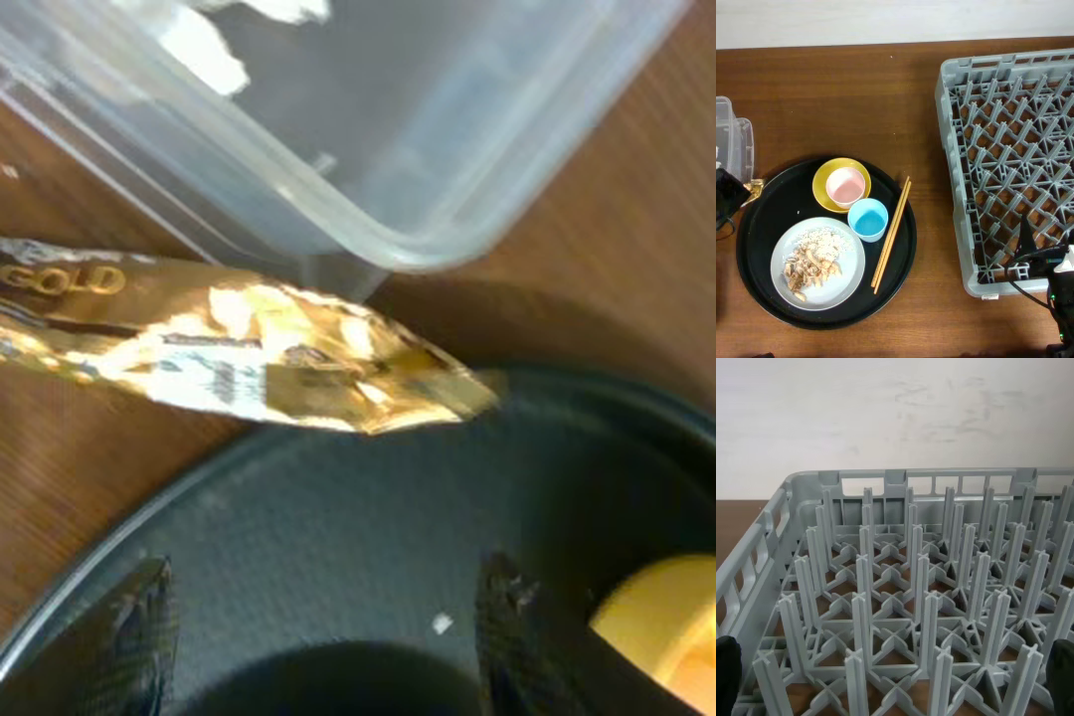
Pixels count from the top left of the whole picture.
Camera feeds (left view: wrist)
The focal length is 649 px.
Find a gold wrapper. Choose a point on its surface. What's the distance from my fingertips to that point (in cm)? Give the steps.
Where the fingertips would meet: at (324, 588), depth ≈ 9.5 cm
Gold wrapper: at (192, 349), depth ≈ 16.1 cm
Forward = object depth - fingertip depth = 16.1 - 9.5 = 6.6 cm
Right of the fingertips ≈ -3.4 cm
Down from the fingertips ≈ -3.6 cm
Straight-line distance = sqrt(forward^2 + right^2 + down^2) = sqrt(6.6^2 + (-3.4)^2 + (-3.6)^2) = 8.3 cm
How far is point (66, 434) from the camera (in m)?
0.192
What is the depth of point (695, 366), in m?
0.260
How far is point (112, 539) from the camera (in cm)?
18.3
